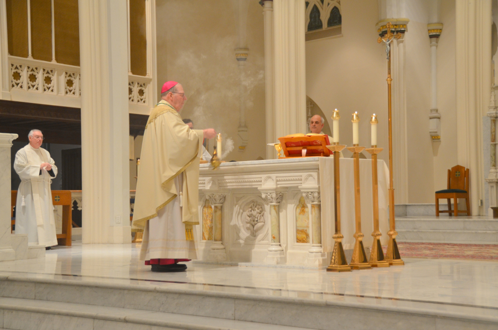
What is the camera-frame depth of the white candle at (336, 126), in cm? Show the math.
Edge pixels: (335, 108), (335, 144)
Actual span across the line of sight ≈ 30.4 cm
Span in the image = 144 - 108 = 36 px
Focal length ≈ 1120 px
Depth = focal length * actual span / span in the image = 1120 * 30.4 / 36 = 945.8 cm
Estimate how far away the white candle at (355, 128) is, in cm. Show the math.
Edge pixels: (355, 111), (355, 145)
Actual span across the line of sight ≈ 29.3 cm
Span in the image = 145 - 111 = 34 px
Depth = focal length * actual span / span in the image = 1120 * 29.3 / 34 = 965.2 cm
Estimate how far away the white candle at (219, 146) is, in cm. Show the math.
Edge pixels: (219, 133), (219, 159)
Actual span across the line of sight ≈ 25.2 cm
Span in the image = 159 - 133 = 26 px
Depth = focal length * actual span / span in the image = 1120 * 25.2 / 26 = 1085.5 cm
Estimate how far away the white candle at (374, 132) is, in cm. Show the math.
Edge pixels: (373, 113), (373, 146)
Actual span across the line of sight ≈ 29.4 cm
Span in the image = 146 - 113 = 33 px
Depth = focal length * actual span / span in the image = 1120 * 29.4 / 33 = 997.8 cm
